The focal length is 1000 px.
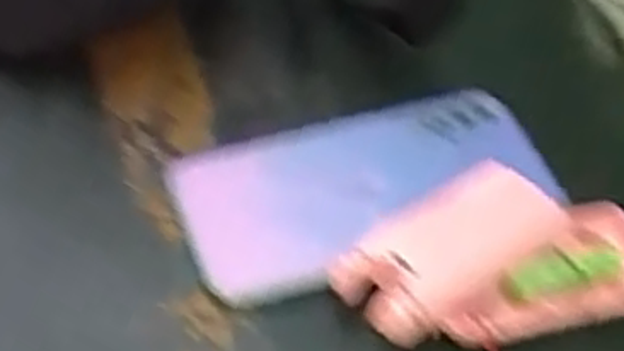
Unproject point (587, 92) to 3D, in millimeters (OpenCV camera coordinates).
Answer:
(135, -40, 518)

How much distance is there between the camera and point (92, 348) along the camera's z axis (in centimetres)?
39.9

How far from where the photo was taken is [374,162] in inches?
17.41

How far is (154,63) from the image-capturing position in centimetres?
49.0

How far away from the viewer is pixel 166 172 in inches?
17.50

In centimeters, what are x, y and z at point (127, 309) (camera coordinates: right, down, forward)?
(-7.7, 5.5, 40.6)

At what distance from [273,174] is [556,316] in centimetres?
13.0

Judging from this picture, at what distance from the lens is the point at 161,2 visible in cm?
48.1

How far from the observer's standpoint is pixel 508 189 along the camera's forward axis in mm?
418

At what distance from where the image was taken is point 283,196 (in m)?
0.435

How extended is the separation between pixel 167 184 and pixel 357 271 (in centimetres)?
10.2

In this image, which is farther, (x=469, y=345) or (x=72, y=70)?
(x=72, y=70)

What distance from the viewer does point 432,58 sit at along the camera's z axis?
1.677 ft

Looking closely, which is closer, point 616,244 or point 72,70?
point 616,244

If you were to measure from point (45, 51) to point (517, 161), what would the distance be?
23.0cm

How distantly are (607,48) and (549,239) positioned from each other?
0.150m

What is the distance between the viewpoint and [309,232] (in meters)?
0.434

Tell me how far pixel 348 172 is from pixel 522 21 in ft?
0.578

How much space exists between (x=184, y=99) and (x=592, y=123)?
8.05 inches

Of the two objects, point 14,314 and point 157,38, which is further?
point 157,38

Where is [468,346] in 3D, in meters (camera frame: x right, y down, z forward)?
(0.059, 0.066, 0.389)
